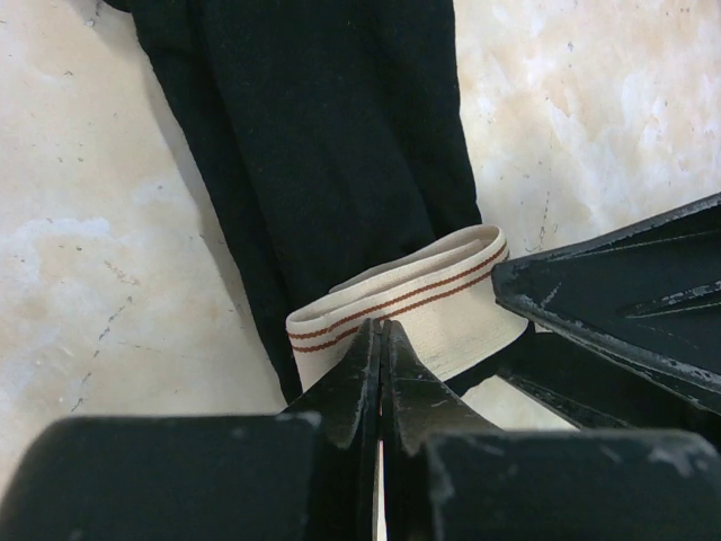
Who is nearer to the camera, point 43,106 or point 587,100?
Point 43,106

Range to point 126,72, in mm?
About 131 mm

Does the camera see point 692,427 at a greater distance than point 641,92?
No

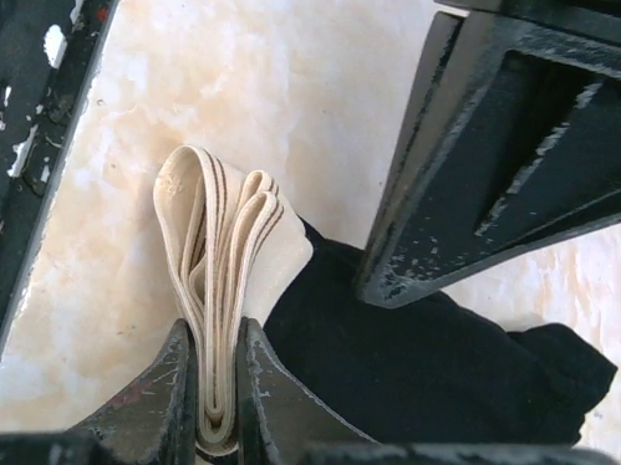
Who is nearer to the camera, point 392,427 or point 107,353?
Point 107,353

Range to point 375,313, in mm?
About 208 mm

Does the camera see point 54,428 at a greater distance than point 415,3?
No

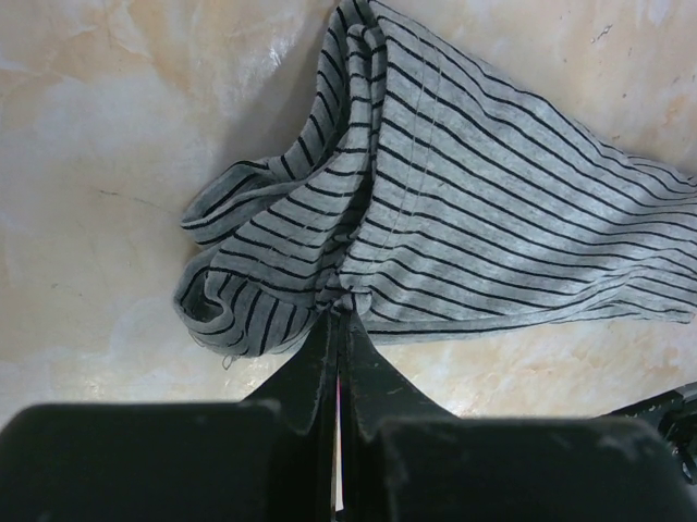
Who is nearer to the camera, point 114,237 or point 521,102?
Point 114,237

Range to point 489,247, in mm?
About 182 mm

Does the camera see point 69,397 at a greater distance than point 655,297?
No

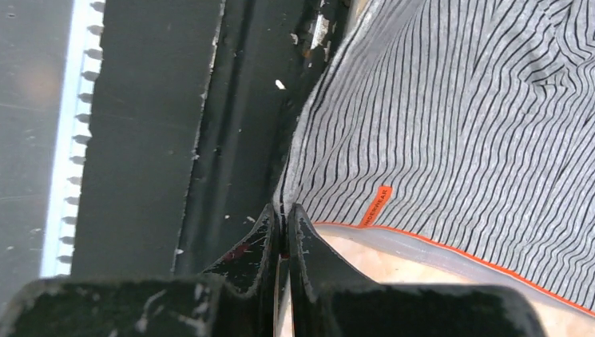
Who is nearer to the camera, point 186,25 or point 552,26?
Point 186,25

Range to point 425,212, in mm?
About 215 mm

